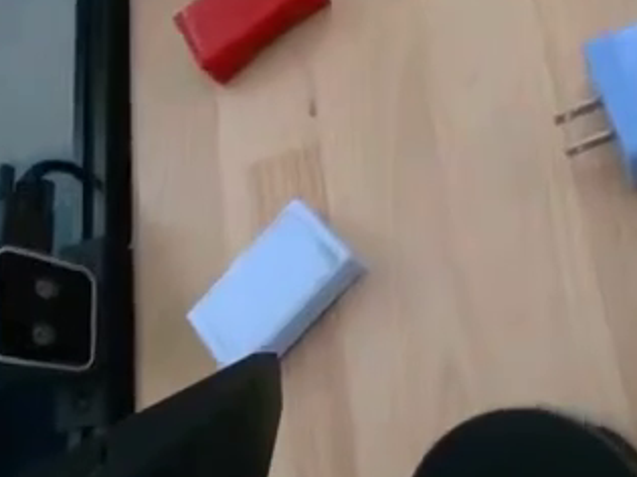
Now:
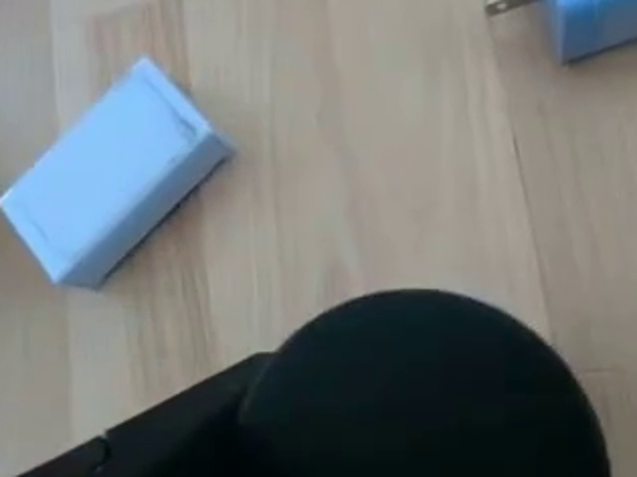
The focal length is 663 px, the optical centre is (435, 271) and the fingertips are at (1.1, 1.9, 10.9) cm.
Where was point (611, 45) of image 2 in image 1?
out of view
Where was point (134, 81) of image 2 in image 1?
[288, 219]
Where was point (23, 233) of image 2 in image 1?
[207, 342]
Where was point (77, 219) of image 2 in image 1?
[246, 329]
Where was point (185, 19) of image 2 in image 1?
[323, 164]
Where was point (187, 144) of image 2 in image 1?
[330, 267]
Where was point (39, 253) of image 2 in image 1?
[218, 358]
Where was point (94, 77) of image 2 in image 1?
[255, 211]
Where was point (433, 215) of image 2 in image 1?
[529, 319]
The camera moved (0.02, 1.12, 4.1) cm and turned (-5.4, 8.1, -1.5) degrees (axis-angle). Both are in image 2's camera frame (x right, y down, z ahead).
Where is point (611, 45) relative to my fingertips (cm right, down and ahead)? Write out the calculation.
In image 1: out of view, so can't triangulate
Depth ~ 17.6 cm
Right of the camera = (x - centre x) * depth / focal length = (611 - 435) * 17.6 / 663 = 4.7 cm
Down from the camera = (y - centre y) * depth / focal length = (45 - 271) * 17.6 / 663 = -6.0 cm
From the fingertips = (right, down, depth) - fingertips = (4.7, -6.0, 17.6) - (1.1, 1.9, 10.9) = (3.6, -7.9, 6.7) cm
Would closing now pinch that exact spot? no
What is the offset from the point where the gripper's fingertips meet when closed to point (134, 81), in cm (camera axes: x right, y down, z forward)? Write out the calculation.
In image 1: (288, 219)
Lens distortion: small
Corrected for the turn = (288, 219) rotated by (5.4, -8.1, 1.5) degrees = (186, 146)
Shift in y = 146 - 81 = 65 px
Pixels from centre = 146 - 271 = -125 px
Depth = (focal length * move down - pixels from centre * move ahead) / shift = (663 * 1.12 - (-125) * 4.1) / 65 = (742.56 - (-512.5)) / 65 = 1255.06 / 65 = 19.3 cm
Right of the camera = (x - centre x) * depth / focal length = (134 - 435) * 19.3 / 663 = -8.8 cm
Down from the camera = (y - centre y) * depth / focal length = (81 - 271) * 19.3 / 663 = -5.5 cm
From the fingertips = (right, down, depth) - fingertips = (-8.8, -5.5, 19.3) - (1.1, 1.9, 10.9) = (-9.9, -7.4, 8.4) cm
Would closing now pinch that exact spot? no
